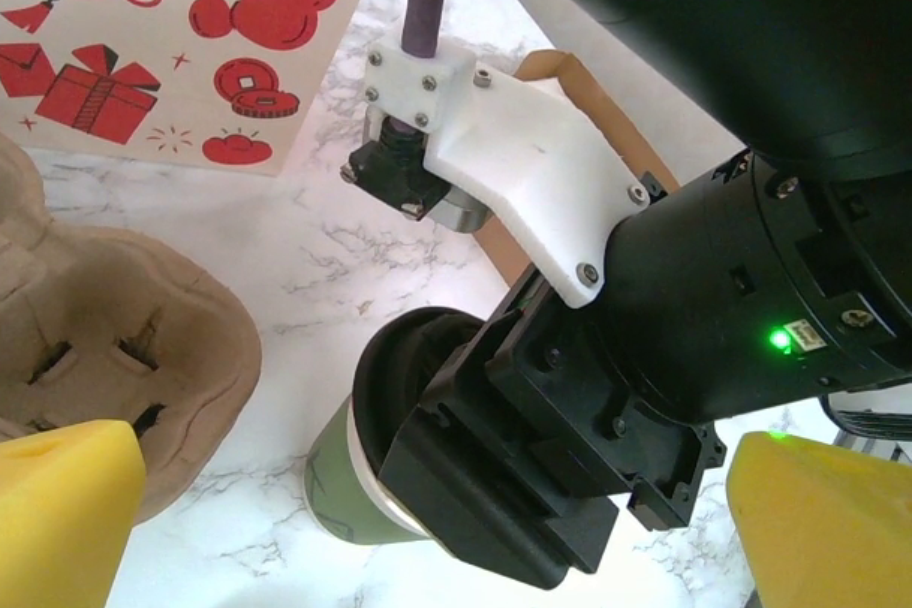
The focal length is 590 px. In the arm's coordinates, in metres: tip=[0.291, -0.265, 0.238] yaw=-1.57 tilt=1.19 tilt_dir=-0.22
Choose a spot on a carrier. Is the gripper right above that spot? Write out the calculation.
Carrier: pixel (89, 337)
Spot straight below the gripper: (195, 597)
Offset right in the image ≈ -0.075 m
Offset up in the image ≈ 0.092 m
Image right, in the arm's axes = (cos(yaw), sin(yaw)) = (cos(-1.57), sin(-1.57)) = (0.001, -1.000)
Image up, in the arm's axes = (-sin(yaw), cos(yaw)) = (1.000, 0.001)
Move = offset right · image right + offset up · image up = -0.075 · (0.001, -1.000) + 0.092 · (1.000, 0.001) = (0.092, 0.075) m
New position = tip + move = (0.291, -0.265) + (0.092, 0.075) = (0.383, -0.190) m
Distance to move = √(0.092² + 0.075²) = 0.119 m
Lined up (within 0.02 m)? 0.119 ≥ 0.02, so no
